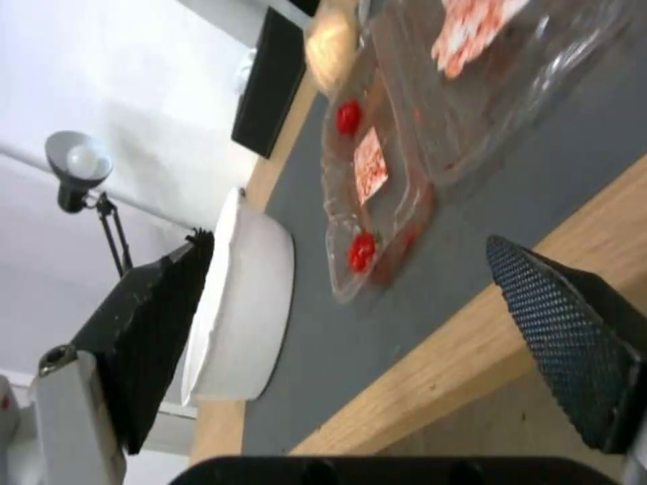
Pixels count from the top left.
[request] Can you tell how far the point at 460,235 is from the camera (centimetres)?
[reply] about 20.2 cm
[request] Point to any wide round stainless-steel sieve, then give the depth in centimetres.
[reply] I don't see the wide round stainless-steel sieve anywhere in the frame.
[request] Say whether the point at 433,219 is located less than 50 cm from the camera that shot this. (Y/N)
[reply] Y
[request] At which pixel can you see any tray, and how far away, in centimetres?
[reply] 377,203, 27.7 cm
